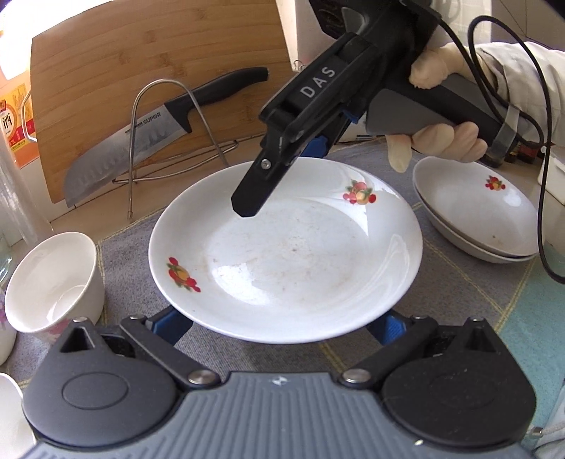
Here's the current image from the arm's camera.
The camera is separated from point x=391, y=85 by 5.6in.
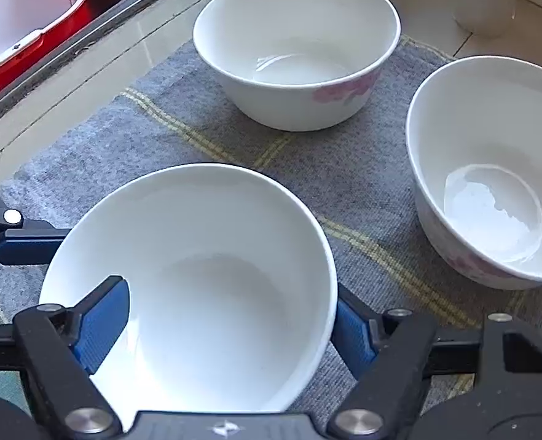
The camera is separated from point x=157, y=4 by 13.8in.
